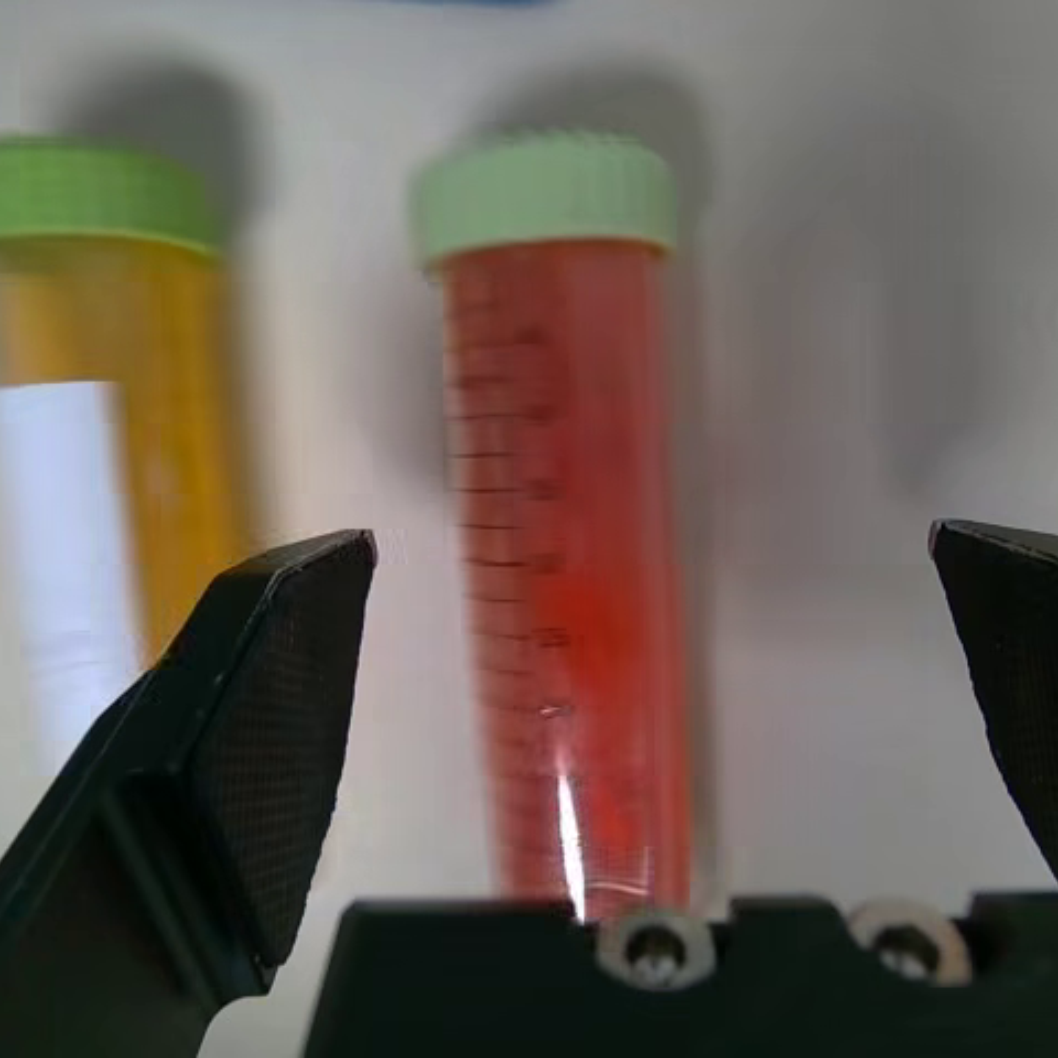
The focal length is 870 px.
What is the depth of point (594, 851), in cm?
11.4
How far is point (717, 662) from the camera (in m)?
0.129
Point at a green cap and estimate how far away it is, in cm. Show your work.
Position in the image: (552, 186)
Endpoints: (414, 204), (673, 187)
Size in the image = sqrt((673 - 414)^2 + (204 - 187)^2) = 260 px
True size ≈ 3.2 cm
Depth = focal length * true size / size in the image = 870 * 3.2 / 260 = 10.7 cm
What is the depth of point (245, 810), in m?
0.068
